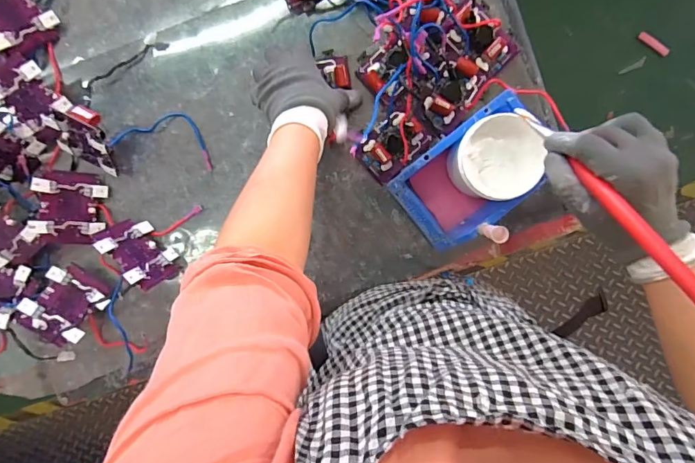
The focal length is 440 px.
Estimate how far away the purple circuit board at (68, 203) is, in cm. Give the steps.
Edge pixels: (27, 222), (108, 222)
Physical span ≈ 10.9 cm
Span in the image = 108 - 27 = 81 px
Depth = focal length · physical span / span in the image = 440 · 10.9 / 81 = 59.2 cm
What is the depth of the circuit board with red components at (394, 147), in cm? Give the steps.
Edge pixels: (366, 168), (420, 121)
Physical span ≈ 9.3 cm
Span in the image = √((420 - 366)² + (168 - 121)²) = 72 px
Depth = focal length · physical span / span in the image = 440 · 9.3 / 72 = 56.8 cm
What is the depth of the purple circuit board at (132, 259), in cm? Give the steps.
Edge pixels: (110, 225), (162, 282)
Physical span ≈ 10.2 cm
Span in the image = √((162 - 110)² + (282 - 225)²) = 77 px
Depth = focal length · physical span / span in the image = 440 · 10.2 / 77 = 58.3 cm
